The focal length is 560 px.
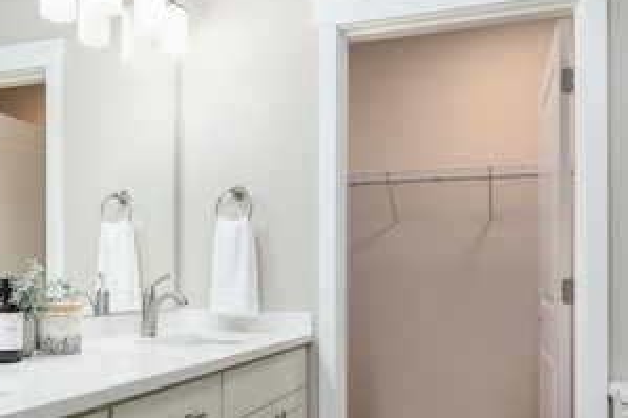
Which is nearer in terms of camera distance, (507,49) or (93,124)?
(93,124)

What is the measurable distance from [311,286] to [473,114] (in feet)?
6.10

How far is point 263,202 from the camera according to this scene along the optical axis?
7.16 ft

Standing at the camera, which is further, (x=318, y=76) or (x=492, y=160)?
(x=492, y=160)

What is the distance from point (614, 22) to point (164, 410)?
5.85ft

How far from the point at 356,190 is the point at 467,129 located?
748 mm

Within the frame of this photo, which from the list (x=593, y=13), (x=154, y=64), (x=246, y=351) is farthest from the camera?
(x=154, y=64)

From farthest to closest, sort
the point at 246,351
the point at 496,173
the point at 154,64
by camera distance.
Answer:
1. the point at 496,173
2. the point at 154,64
3. the point at 246,351

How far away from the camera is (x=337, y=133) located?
6.93 ft

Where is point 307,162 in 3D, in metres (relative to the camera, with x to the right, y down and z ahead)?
(-0.03, -0.15, 2.14)

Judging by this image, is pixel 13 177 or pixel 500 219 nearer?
pixel 13 177

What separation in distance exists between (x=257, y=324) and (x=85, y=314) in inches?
24.6

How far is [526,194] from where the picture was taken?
3.27m

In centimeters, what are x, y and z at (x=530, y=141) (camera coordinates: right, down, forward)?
(123, -35, 332)

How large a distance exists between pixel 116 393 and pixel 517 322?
8.91ft

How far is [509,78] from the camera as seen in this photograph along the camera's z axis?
3406 millimetres

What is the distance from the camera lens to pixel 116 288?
6.53ft

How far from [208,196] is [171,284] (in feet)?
1.27

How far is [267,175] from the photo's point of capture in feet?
7.20

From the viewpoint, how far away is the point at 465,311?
3.30 m

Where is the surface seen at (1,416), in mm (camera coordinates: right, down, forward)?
(-448, 299, 747)

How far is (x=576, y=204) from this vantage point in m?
1.88

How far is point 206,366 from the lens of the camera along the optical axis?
1283 millimetres
